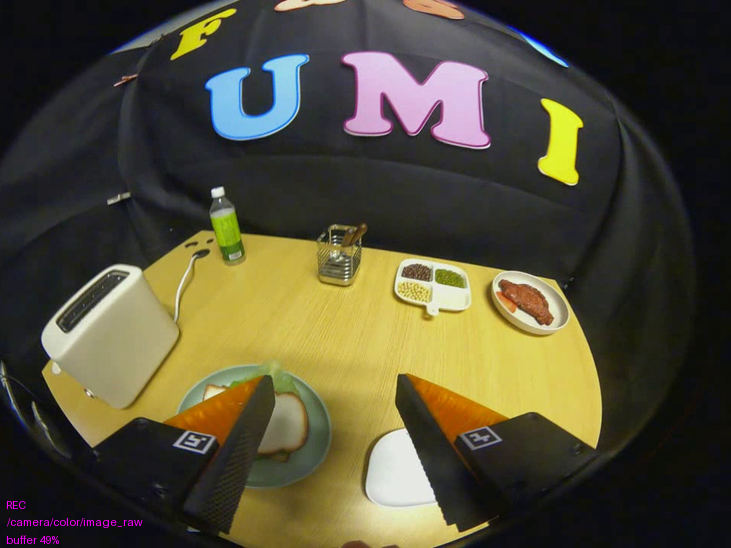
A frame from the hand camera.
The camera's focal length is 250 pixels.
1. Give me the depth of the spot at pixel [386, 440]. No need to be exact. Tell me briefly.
The camera is 24 cm from the spot at pixel [386, 440].
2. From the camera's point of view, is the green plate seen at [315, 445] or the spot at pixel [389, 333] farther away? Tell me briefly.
The spot at pixel [389, 333] lies farther out.
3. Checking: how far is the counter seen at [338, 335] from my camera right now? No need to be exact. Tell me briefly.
40 cm.
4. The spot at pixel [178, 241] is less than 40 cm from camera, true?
nope
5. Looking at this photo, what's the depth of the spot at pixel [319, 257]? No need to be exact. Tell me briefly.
The depth is 52 cm.
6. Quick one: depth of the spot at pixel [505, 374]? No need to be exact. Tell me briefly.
Close to 33 cm.
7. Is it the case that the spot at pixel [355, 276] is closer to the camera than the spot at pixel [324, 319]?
nope
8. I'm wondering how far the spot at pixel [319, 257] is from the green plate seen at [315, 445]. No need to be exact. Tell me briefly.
About 40 cm.
